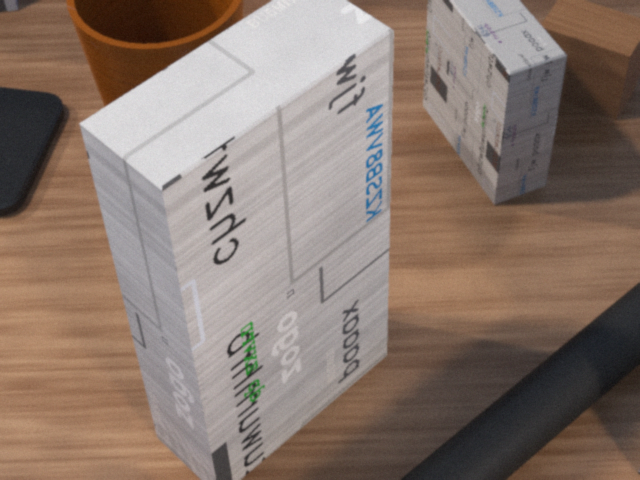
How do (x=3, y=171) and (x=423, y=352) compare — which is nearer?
(x=423, y=352)

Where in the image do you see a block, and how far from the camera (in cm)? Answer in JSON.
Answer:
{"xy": [596, 55], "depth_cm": 57.7}

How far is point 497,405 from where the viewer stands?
1.549 ft

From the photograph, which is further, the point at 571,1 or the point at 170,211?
the point at 571,1

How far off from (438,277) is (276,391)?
0.112m

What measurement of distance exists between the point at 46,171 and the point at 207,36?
0.137 metres

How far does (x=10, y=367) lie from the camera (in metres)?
0.518

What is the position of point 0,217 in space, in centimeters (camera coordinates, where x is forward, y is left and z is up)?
(57.1, 14.5, 1.0)

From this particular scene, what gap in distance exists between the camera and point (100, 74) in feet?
1.681

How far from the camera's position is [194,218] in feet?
1.184

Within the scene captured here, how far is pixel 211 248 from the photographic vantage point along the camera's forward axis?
0.376m

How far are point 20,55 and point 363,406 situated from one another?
0.897ft

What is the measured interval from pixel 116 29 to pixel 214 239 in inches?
8.06

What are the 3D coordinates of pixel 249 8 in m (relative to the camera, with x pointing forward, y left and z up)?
(0.660, 0.037, 0.122)

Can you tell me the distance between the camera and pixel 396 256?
0.550 metres

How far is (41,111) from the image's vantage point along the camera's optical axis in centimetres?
60.3

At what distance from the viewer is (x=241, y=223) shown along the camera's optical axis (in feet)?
1.248

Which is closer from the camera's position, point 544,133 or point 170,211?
point 170,211
